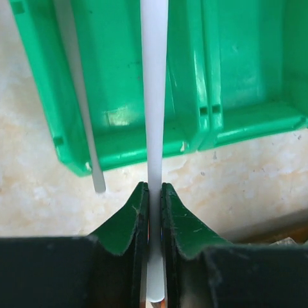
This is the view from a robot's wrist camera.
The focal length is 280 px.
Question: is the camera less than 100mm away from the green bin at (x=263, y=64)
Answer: no

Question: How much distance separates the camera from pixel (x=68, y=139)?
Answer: 209mm

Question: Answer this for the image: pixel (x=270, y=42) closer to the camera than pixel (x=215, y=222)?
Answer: no

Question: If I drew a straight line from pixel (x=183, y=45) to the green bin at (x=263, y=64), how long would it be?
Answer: 119mm

